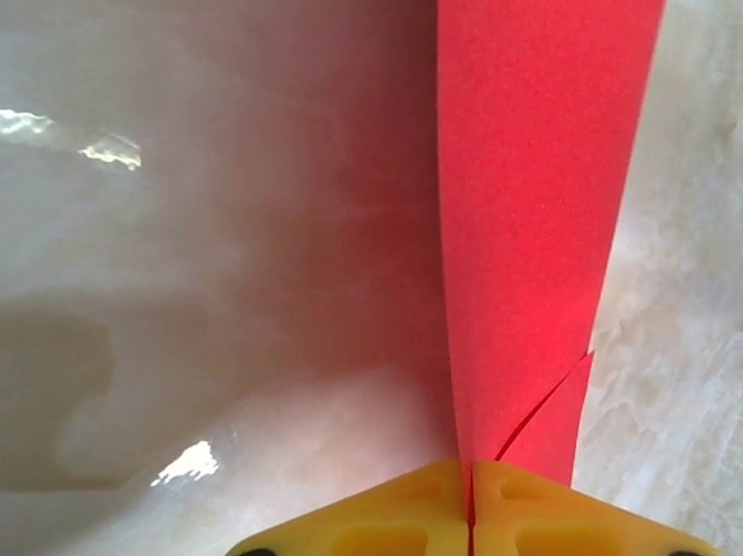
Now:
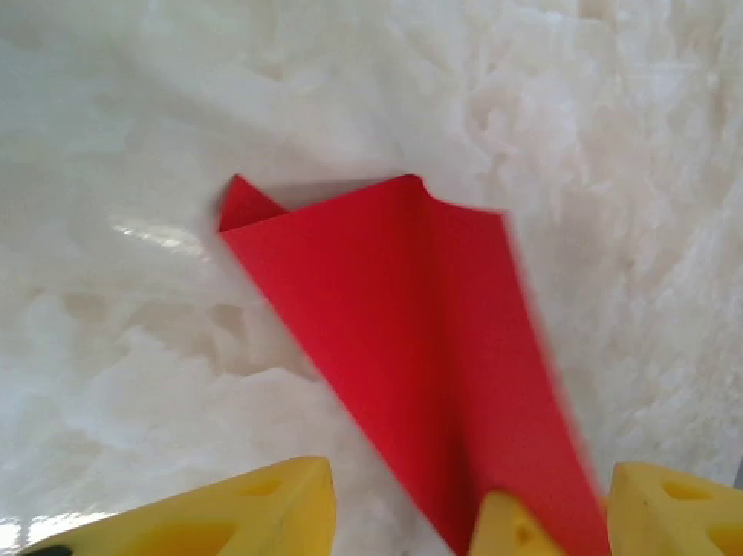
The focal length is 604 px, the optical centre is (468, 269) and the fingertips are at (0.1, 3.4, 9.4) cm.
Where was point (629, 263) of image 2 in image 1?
[728, 128]
